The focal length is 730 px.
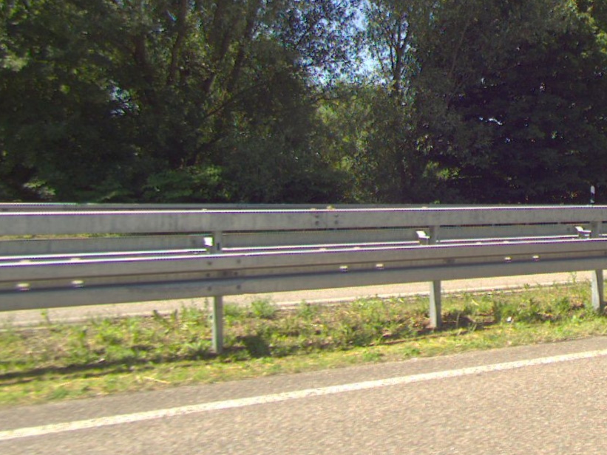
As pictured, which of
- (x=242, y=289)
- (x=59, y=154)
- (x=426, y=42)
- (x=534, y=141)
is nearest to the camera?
(x=242, y=289)

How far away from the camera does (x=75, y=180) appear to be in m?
20.7

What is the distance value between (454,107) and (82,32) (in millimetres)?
12083

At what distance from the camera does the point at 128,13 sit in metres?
21.3

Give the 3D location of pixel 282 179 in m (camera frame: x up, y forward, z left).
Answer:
(1.41, 22.65, 0.55)

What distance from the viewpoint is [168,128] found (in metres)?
23.4

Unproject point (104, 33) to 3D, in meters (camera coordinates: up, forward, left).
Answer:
(5.66, 23.32, 5.82)

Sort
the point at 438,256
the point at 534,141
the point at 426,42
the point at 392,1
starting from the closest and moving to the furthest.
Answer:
the point at 438,256, the point at 392,1, the point at 534,141, the point at 426,42

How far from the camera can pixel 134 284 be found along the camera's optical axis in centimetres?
574

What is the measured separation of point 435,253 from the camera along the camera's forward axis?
6.59 metres

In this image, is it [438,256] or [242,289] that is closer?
[438,256]

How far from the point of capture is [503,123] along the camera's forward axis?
1055 inches

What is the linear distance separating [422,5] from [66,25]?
35.6 feet

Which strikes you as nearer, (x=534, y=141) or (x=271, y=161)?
(x=271, y=161)

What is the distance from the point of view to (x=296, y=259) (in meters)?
6.21

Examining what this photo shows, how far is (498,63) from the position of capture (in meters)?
25.2

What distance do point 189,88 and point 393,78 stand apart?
7.03 m

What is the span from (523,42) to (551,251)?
20.5 m

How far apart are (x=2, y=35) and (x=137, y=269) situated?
1563cm

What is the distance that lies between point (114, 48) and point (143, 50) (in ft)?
3.01

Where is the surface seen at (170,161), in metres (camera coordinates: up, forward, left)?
(2.11, 25.07, 4.18)

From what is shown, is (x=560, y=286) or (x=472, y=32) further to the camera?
(x=472, y=32)

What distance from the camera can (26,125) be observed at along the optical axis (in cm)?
2012
